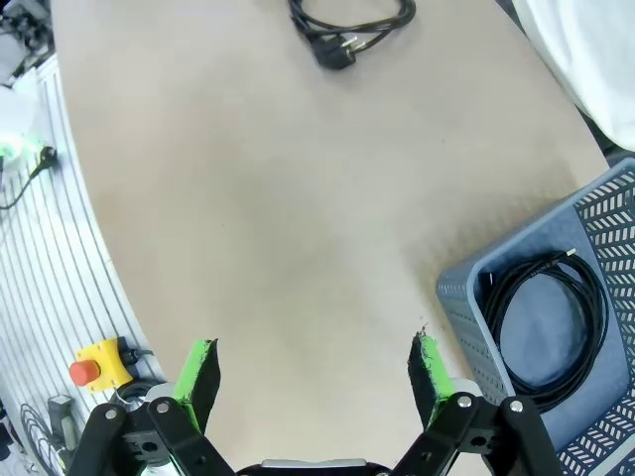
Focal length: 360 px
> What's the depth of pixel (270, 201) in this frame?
roughly 36.7 cm
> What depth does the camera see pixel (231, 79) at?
roughly 38.1 cm
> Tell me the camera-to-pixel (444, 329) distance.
roughly 34.7 cm
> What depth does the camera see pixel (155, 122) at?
roughly 38.3 cm
